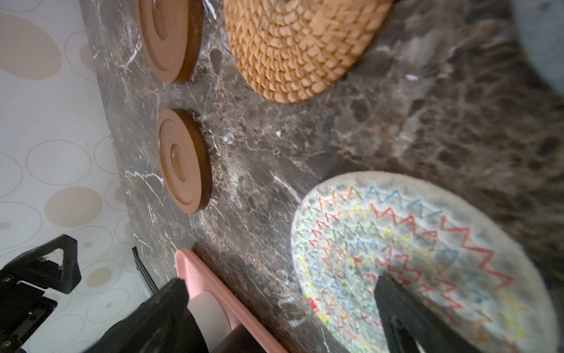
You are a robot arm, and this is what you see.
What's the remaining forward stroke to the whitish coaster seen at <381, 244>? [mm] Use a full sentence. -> Along where the gripper points, the separation between its tips and the whitish coaster seen at <381, 244> is 6 millimetres.
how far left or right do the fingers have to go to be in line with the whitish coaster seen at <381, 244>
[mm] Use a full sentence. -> The lateral shift required before the jaws line up with the whitish coaster seen at <381, 244> is 47 millimetres right.
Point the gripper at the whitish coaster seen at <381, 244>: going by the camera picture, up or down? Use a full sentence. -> To point straight at the whitish coaster seen at <381, 244>, the robot's hand shifts in its camera picture up.
